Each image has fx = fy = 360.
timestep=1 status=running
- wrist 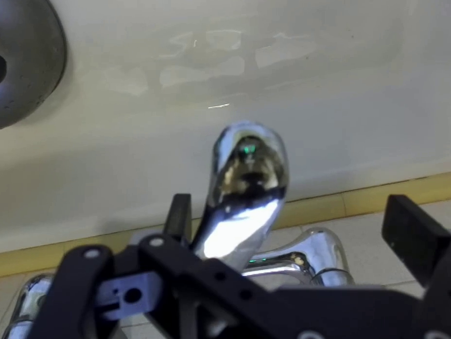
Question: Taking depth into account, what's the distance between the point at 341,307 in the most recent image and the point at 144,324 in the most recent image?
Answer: about 29.5 cm

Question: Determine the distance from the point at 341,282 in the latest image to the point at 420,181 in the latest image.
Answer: about 24.6 cm

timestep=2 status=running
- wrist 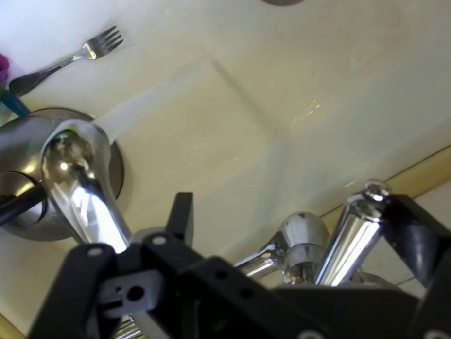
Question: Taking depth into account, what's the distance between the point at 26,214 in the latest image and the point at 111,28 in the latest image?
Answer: about 26.9 cm

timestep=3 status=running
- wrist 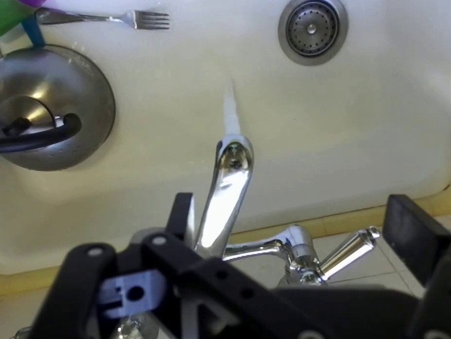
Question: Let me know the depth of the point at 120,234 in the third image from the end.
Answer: about 42.2 cm

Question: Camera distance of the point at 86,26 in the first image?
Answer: about 44.0 cm

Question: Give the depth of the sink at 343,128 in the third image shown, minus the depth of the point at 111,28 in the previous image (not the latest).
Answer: 14.9 cm

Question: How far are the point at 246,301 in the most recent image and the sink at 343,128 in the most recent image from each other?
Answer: about 59.7 cm

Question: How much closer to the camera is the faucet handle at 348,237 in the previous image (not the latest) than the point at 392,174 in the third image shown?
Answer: 38.1 cm

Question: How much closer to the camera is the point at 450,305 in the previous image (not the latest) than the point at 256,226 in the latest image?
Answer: 45.8 cm

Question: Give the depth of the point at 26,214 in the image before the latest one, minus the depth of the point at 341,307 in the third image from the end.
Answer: 36.0 cm

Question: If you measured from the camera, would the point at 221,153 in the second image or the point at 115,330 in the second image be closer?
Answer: the point at 115,330 in the second image

